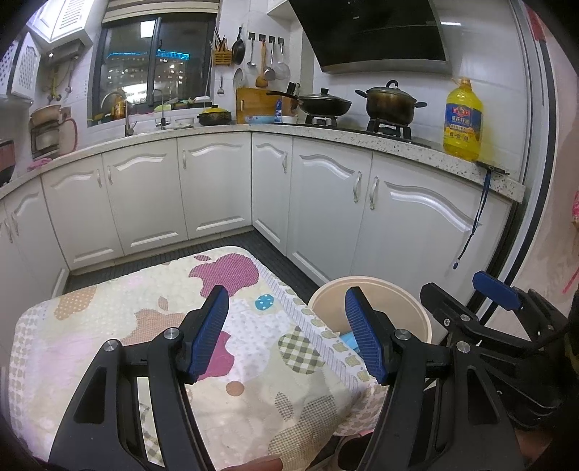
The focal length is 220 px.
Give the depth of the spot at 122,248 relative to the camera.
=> 112.1 centimeters
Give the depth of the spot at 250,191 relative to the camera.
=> 146.1 centimeters
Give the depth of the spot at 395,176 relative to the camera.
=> 57.5 centimeters
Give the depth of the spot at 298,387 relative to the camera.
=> 21.5 centimeters
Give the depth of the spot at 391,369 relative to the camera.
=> 6.2 centimeters
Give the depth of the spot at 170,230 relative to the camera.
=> 127.5 centimeters
